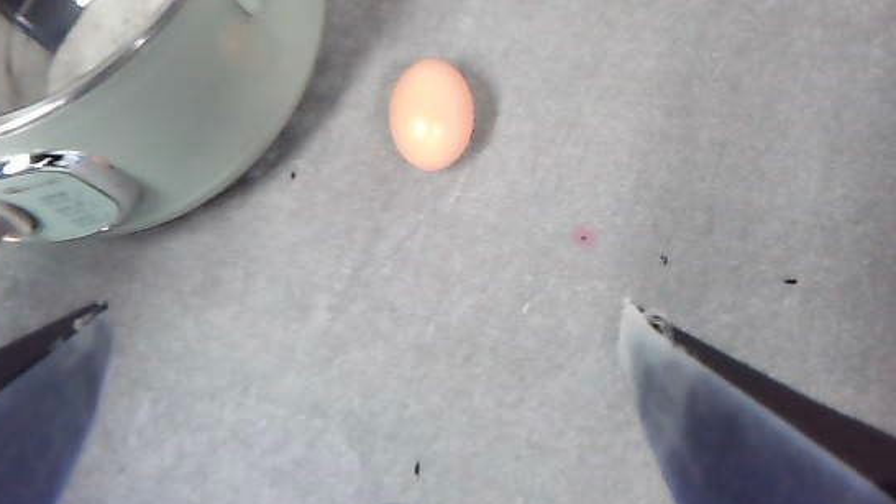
forward reach from the fingertips to the egg (mm):
230
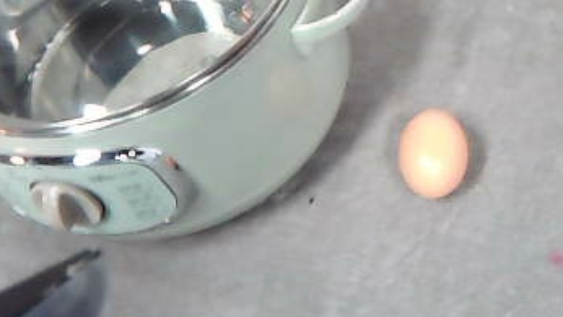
forward reach from the fingertips to the pot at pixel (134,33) (mm):
394
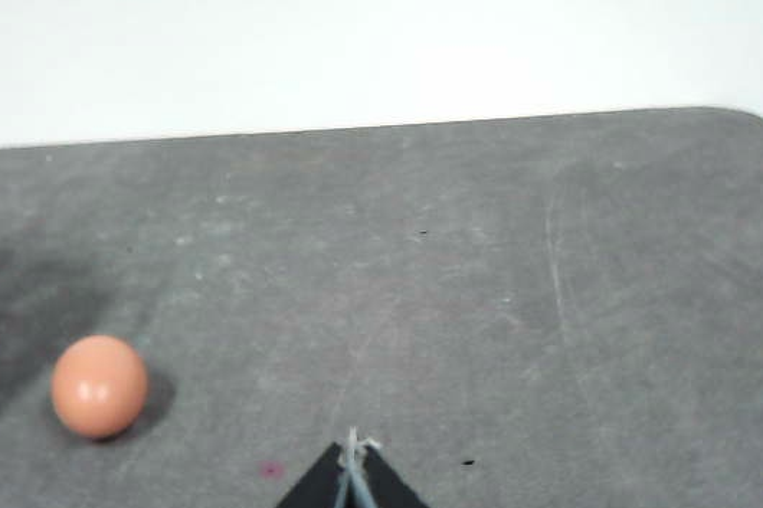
forward reach from the fingertips to the egg (mm):
154
